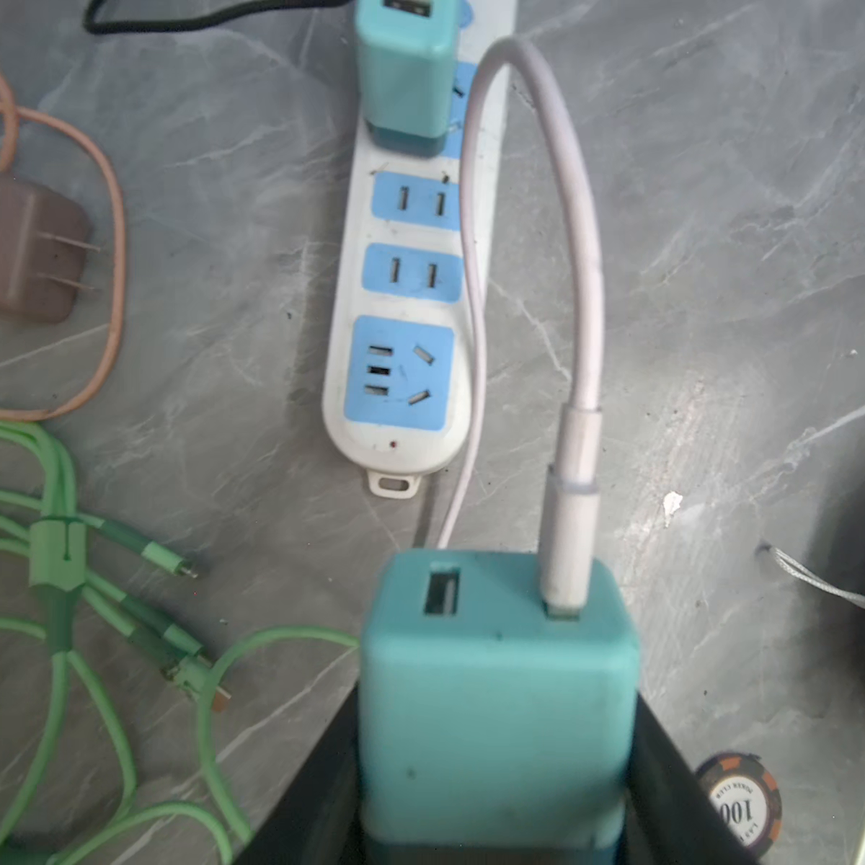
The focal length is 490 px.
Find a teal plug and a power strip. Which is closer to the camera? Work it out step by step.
Teal plug: pixel (497, 692), depth ≈ 6.6 cm
Power strip: pixel (396, 388), depth ≈ 16.5 cm
Compare the depths: 6.6 < 16.5
Closer: teal plug
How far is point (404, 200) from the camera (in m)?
0.170
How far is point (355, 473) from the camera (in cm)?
19.0
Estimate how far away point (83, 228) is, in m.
0.179
